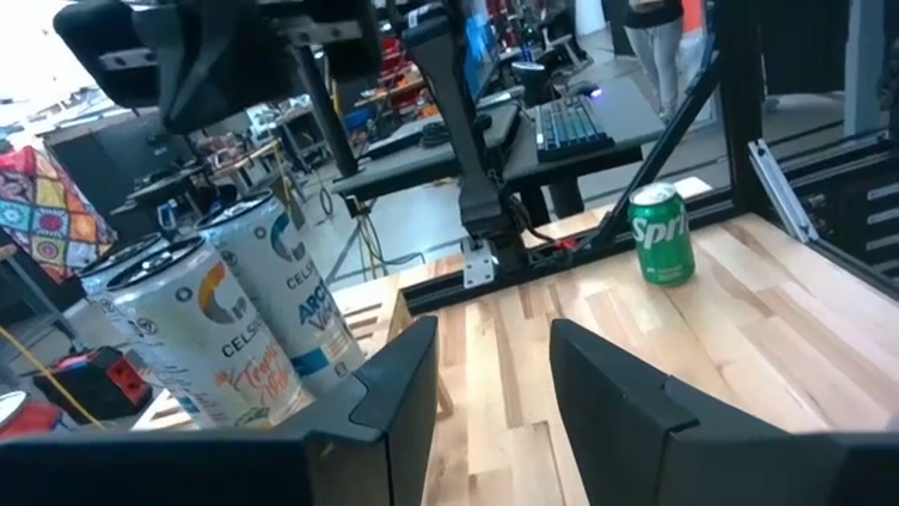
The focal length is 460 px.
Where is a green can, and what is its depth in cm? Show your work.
Pixel: (656, 212)
Endpoints: (652, 185), (670, 284)
Apparent span = sqrt((670 - 652)^2 + (284 - 185)^2) = 101 px
Real span: about 13.0 cm
Distance = focal length * real span / apparent span = 460 * 13.0 / 101 = 59.2 cm
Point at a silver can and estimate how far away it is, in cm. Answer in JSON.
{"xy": [183, 300], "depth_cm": 23.3}
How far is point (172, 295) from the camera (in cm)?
23.0
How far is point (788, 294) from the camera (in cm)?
50.7
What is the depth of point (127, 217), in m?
4.089
